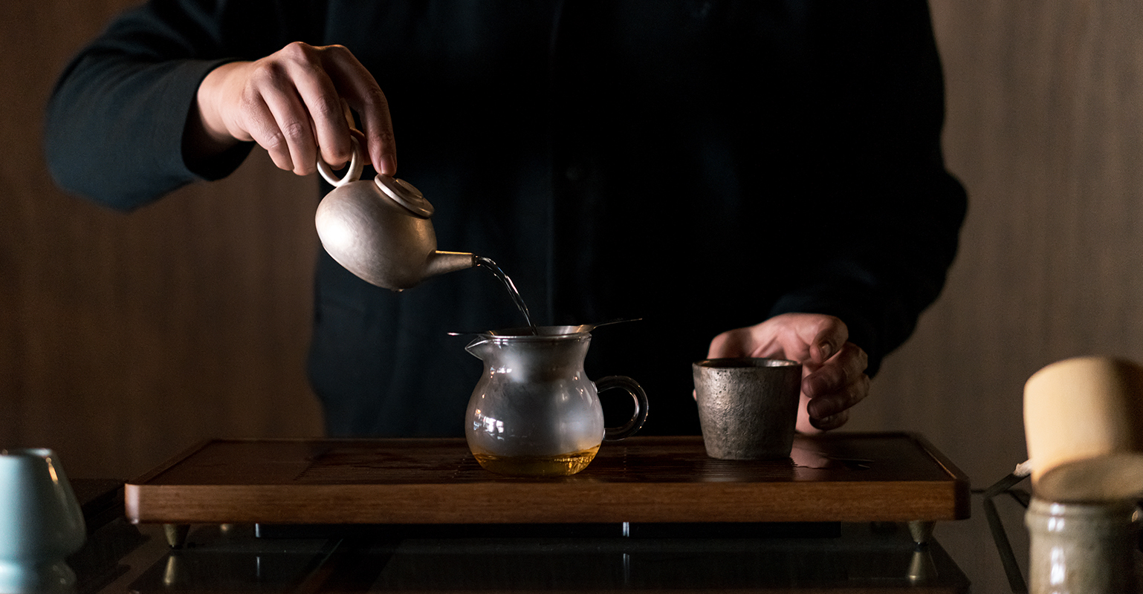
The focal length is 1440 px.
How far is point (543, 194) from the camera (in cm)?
130.5
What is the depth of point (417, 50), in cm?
132.4
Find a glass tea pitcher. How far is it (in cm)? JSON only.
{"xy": [539, 403], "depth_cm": 93.0}
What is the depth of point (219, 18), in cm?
130.3
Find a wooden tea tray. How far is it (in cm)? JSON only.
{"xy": [554, 502], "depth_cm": 89.0}
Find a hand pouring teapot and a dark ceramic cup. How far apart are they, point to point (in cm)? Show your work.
Hand pouring teapot: at (382, 229), depth ≈ 94.2 cm
Dark ceramic cup: at (748, 407), depth ≈ 96.6 cm
Offset across the image ≈ 27.0 cm
Depth offset = 96.6 - 94.2 = 2.4 cm
Total distance = √(offset across the image² + depth offset²) = √(27.0² + 2.4²) = 27.1 cm
